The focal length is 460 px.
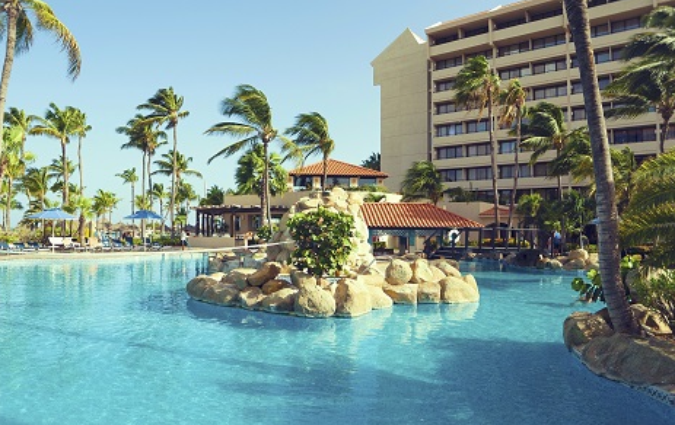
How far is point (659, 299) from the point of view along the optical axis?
30.6ft

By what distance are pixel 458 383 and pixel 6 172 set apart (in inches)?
1890

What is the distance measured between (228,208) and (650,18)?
34771mm

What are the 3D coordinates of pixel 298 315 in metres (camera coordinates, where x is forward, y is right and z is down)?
(15.24, -1.34, 3.49)

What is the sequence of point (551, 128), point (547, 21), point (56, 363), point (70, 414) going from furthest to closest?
point (547, 21) → point (551, 128) → point (56, 363) → point (70, 414)

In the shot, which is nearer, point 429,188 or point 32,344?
point 32,344

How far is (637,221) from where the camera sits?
346 inches

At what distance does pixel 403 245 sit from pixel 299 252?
22.8 meters

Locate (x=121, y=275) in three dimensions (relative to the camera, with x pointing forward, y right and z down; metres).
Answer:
(24.91, -12.03, 3.56)

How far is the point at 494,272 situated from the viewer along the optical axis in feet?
101

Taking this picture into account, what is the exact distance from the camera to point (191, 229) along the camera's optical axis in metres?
54.9

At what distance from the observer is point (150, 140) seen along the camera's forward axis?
167ft

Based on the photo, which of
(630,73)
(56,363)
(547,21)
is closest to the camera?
(56,363)

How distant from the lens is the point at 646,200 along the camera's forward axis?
841 centimetres

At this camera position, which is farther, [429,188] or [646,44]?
[429,188]

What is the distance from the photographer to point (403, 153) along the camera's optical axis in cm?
5767

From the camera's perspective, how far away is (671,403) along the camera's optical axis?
737 cm

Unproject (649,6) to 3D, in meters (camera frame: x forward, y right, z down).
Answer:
(37.84, 24.84, -16.39)

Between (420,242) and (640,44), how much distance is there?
27444 millimetres

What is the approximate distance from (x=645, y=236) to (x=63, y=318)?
15.1 metres

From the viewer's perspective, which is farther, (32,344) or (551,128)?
(551,128)

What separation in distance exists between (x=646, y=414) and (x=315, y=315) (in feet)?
31.5

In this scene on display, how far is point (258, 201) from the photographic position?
42254mm
